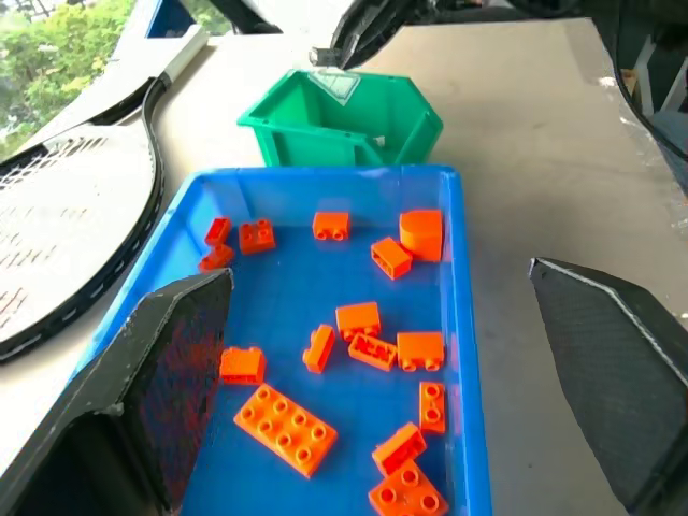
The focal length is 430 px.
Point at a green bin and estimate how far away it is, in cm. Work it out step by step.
Position in the image: (378, 120)
Edges: (240, 118), (439, 118)
Span in pixels = 439 - 240 = 199 px
True span: about 18.8 cm
Depth = focal length * true span / span in pixels = 430 * 18.8 / 199 = 40.6 cm
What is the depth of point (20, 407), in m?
0.305
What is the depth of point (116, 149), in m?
0.512
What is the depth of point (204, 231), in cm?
37.0
